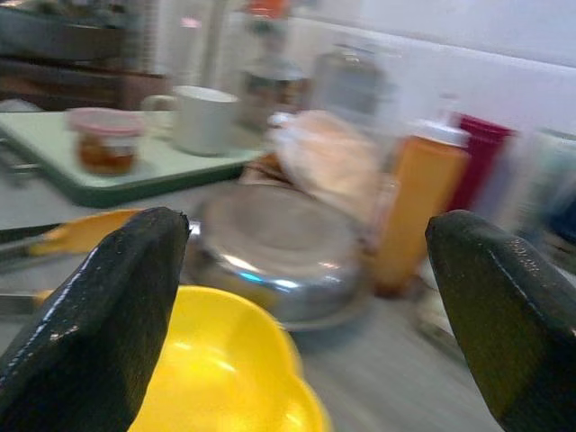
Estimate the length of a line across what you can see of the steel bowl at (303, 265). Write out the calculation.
Physical span: about 16.0 cm
Edge pixels: (193, 212), (368, 296)
Span in the image = sqrt((368 - 193)^2 + (296 - 212)^2) = 194 px
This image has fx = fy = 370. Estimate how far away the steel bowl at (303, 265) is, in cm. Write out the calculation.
Depth = focal length * physical span / span in the image = 370 * 16.0 / 194 = 30.5 cm
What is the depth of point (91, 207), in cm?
36.9
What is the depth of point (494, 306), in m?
0.069
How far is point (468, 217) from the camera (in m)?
0.089
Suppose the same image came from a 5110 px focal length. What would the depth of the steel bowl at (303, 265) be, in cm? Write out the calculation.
Depth = focal length * physical span / span in the image = 5110 * 16.0 / 194 = 421.4 cm
